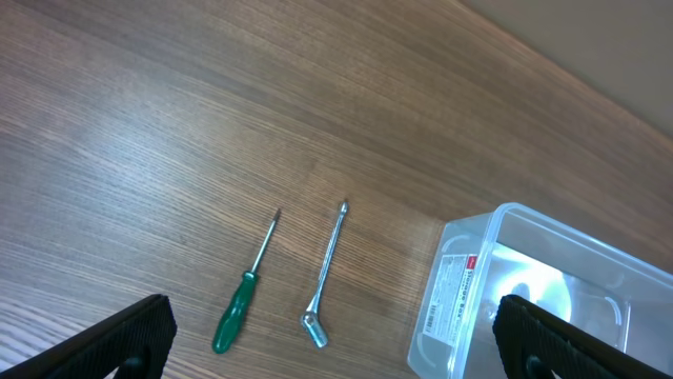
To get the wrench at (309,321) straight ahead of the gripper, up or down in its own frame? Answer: down
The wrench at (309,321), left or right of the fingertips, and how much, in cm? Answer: 2.6 cm left
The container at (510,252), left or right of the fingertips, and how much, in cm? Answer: 20.6 cm right
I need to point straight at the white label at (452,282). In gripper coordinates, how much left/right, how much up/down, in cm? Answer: 10.8 cm right and 14.5 cm down
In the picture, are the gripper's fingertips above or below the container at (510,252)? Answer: below
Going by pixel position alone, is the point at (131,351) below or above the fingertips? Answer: below
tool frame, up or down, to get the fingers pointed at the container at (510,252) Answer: down
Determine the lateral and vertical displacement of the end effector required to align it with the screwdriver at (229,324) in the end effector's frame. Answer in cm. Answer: 9.6 cm left and 17.0 cm down
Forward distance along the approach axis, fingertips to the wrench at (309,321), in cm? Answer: 16.8 cm
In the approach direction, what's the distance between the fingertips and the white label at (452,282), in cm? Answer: 17.7 cm
